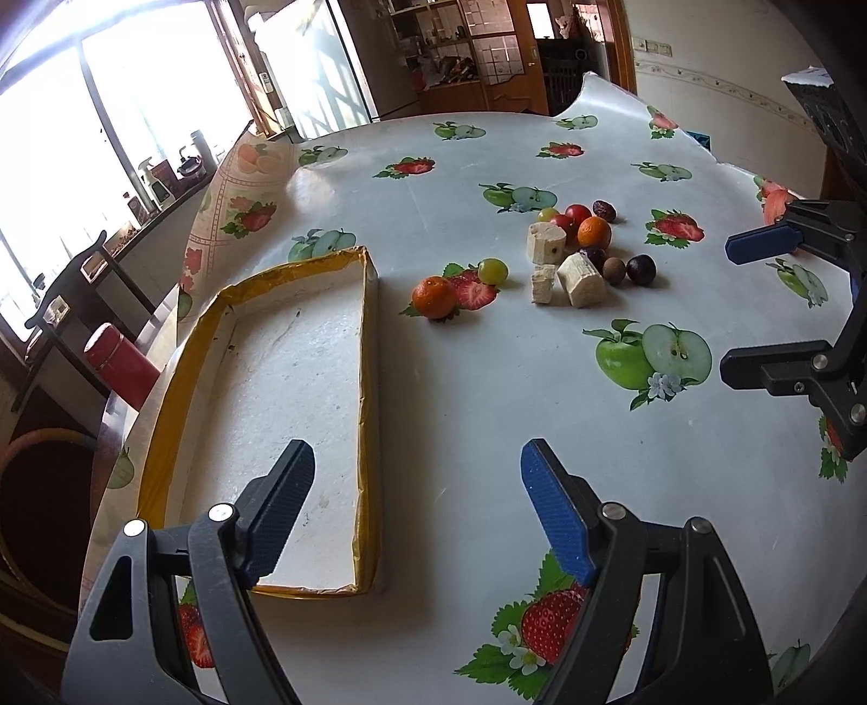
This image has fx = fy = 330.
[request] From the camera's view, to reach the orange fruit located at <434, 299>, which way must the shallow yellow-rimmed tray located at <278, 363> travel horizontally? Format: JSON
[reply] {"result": "right"}
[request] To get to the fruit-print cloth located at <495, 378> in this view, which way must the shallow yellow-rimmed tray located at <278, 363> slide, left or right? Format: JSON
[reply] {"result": "right"}
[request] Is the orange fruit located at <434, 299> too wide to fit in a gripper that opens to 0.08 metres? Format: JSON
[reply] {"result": false}
